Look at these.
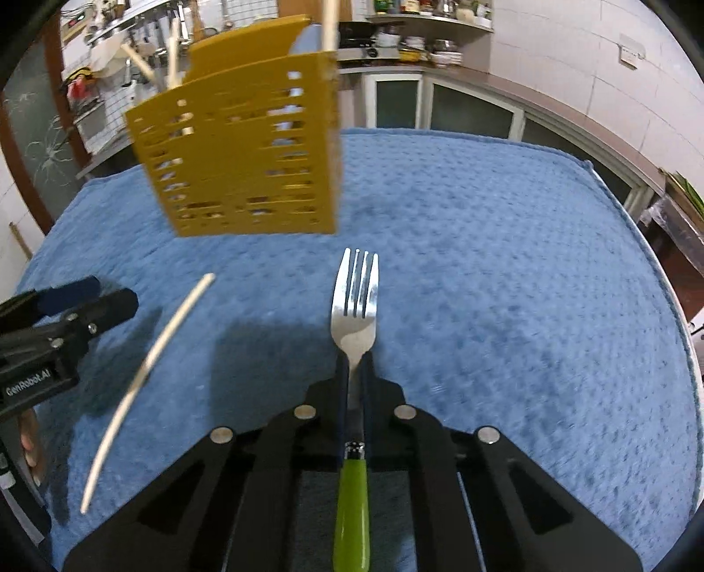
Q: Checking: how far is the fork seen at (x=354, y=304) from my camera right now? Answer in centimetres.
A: 14.9
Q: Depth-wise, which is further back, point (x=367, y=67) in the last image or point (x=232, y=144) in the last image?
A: point (x=367, y=67) in the last image
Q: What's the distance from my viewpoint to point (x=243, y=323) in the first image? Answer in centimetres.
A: 15.5
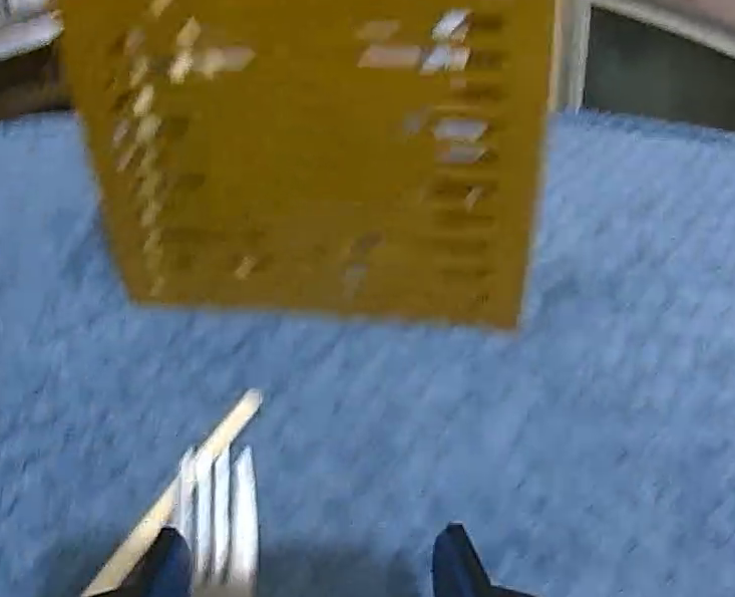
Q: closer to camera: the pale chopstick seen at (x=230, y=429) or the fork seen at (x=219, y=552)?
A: fork
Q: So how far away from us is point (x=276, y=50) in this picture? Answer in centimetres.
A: 16.7
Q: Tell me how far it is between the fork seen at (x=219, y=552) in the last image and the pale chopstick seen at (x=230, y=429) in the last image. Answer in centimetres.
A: 4.1
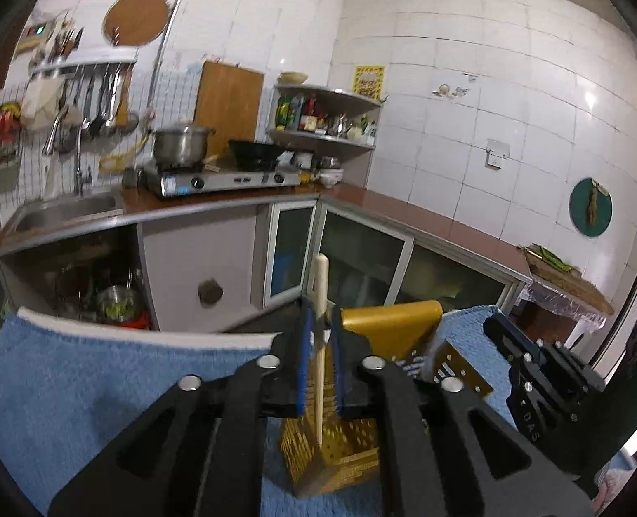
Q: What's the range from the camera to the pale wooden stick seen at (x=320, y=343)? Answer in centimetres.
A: 11.9
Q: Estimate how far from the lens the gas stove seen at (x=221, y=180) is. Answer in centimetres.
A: 92.6
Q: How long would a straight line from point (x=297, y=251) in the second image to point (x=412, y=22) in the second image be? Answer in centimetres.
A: 8.7
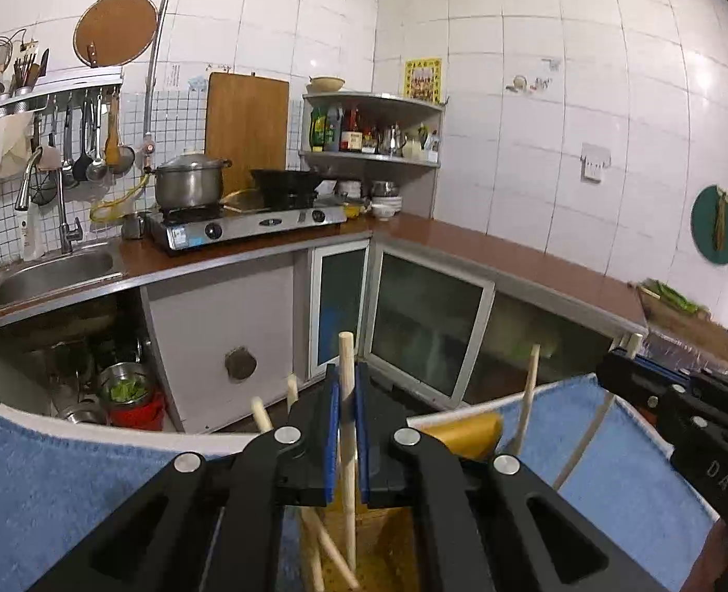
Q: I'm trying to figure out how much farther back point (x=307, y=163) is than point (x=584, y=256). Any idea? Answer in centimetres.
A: 38.7
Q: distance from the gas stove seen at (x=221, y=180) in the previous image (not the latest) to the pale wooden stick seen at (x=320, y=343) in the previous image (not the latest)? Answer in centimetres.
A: 95.9
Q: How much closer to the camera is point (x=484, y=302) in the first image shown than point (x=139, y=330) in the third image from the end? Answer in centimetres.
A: 5.8
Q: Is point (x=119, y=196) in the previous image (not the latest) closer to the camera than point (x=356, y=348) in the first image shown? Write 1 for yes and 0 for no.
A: 0
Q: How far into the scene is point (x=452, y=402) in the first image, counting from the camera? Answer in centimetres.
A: 12.4
